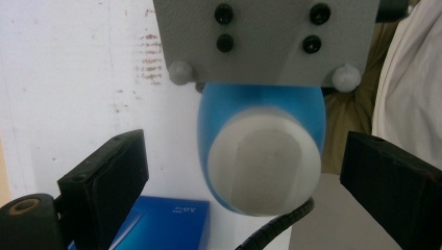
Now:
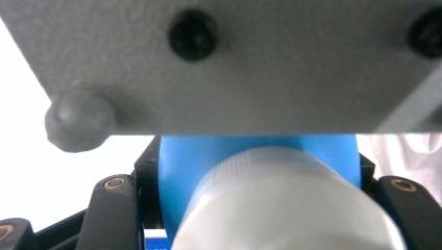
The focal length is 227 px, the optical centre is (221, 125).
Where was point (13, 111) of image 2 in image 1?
[76, 86]
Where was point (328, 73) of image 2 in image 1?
moved
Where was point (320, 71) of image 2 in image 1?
moved
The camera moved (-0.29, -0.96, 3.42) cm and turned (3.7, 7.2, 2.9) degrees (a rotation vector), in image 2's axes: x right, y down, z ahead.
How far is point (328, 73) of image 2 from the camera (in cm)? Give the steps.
Match in image 1: it moved, so can't triangulate
Depth ≈ 4.7 cm
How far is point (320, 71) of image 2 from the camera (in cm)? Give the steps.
Match in image 1: it moved, so can't triangulate
Depth ≈ 4.7 cm
